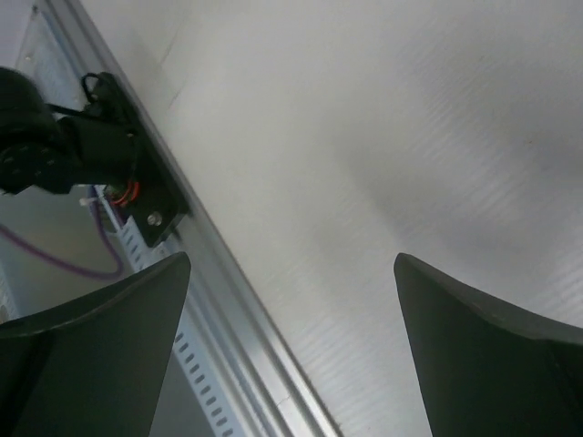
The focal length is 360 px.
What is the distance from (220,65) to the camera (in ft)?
0.941

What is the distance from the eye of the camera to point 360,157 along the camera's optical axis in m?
0.231

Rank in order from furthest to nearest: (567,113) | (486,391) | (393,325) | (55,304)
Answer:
(55,304)
(393,325)
(567,113)
(486,391)

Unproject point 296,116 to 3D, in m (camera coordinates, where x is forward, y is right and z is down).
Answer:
(0.253, 0.002, -0.072)

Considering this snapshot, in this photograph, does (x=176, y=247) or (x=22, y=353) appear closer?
(x=22, y=353)

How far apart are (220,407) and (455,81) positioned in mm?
325

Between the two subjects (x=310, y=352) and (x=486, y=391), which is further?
(x=310, y=352)

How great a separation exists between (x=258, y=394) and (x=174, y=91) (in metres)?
0.277

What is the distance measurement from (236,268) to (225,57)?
17.1 cm

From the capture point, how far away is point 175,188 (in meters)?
0.323

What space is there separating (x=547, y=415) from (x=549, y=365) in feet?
0.036

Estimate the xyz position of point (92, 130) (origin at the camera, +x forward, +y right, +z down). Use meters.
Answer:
(0.315, -0.179, -0.078)

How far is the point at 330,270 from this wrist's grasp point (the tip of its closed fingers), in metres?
0.108

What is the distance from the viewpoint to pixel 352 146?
0.233 metres

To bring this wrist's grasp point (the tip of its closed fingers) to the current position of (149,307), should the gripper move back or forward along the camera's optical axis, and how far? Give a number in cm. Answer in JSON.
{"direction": "back", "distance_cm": 4.0}

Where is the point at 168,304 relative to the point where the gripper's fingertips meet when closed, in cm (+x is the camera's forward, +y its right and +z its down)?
(-2.4, -4.3, 1.3)

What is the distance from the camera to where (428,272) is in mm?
120

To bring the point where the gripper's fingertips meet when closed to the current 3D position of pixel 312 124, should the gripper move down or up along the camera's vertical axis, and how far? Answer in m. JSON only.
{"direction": "up", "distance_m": 0.083}

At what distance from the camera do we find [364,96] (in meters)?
0.224

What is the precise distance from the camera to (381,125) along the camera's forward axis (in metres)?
0.221

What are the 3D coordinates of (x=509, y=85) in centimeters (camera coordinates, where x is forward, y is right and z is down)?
(18.4, 11.2, -6.9)

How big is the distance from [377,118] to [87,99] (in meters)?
0.313

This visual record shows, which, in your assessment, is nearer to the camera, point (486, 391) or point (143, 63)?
point (486, 391)

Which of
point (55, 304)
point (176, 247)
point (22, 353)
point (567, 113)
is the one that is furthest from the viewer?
point (55, 304)

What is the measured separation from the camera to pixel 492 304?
0.091 m

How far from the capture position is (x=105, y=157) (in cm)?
32.0

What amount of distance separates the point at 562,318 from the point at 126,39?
418 millimetres
